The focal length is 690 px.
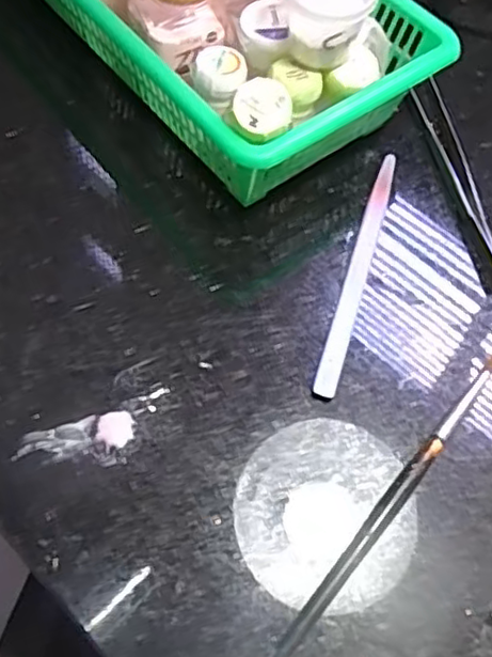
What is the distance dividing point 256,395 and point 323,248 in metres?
0.08

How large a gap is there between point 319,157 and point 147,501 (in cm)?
18.1

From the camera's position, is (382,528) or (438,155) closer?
(382,528)

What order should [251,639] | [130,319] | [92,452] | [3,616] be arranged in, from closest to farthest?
[251,639], [92,452], [130,319], [3,616]

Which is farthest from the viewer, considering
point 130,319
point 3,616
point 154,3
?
point 3,616

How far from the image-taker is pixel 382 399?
11.37 inches

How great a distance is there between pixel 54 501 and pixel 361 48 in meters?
0.23

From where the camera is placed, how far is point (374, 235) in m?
0.33

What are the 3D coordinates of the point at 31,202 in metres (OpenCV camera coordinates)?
(-0.101, -0.059, 0.318)

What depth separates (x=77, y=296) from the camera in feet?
0.97

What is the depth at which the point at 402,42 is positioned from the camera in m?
0.33

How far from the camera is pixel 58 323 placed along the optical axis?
0.947ft

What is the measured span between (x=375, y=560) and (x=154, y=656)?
0.277ft

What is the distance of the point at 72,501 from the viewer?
0.840 feet

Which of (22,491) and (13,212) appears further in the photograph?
(13,212)

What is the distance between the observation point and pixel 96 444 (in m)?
0.27

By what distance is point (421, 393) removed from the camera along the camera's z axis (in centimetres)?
29.2

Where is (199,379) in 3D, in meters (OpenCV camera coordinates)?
(-0.020, 0.021, 0.284)

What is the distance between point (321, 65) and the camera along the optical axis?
11.80 inches

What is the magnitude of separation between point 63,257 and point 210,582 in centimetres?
15.1

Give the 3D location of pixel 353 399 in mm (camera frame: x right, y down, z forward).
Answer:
(44, 29, 287)

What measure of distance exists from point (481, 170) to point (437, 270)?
0.227 ft
